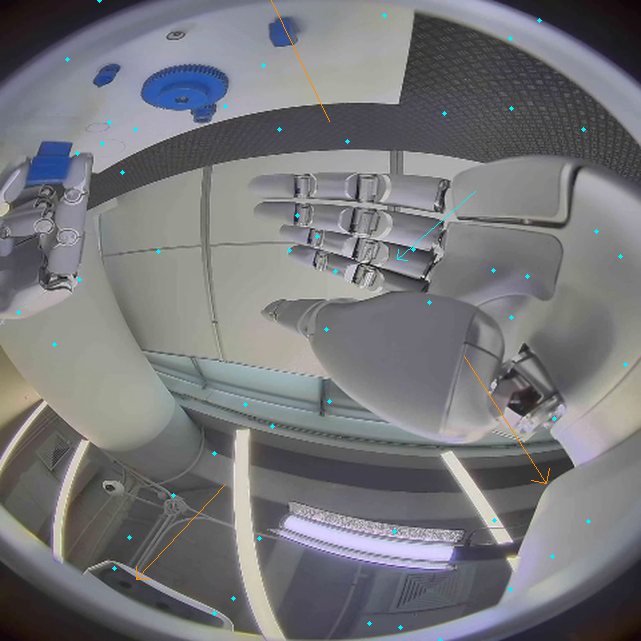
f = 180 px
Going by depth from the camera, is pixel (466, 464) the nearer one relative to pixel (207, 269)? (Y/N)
N
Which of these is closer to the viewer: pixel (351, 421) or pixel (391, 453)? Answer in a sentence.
Of the two, pixel (351, 421) and pixel (391, 453), the one nearest the camera is pixel (391, 453).
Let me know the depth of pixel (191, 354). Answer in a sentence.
The distance from the camera to pixel (191, 354) is 1.43 meters.
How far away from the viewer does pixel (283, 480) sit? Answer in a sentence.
Pixel (283, 480) sits 1.40 meters from the camera.
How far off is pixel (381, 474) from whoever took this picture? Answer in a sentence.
Along the camera's viewing axis, pixel (381, 474) is 1.44 meters out.
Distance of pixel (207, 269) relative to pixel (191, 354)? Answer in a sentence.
In the real scene, pixel (191, 354) and pixel (207, 269) are separated by 0.80 meters, point to point.
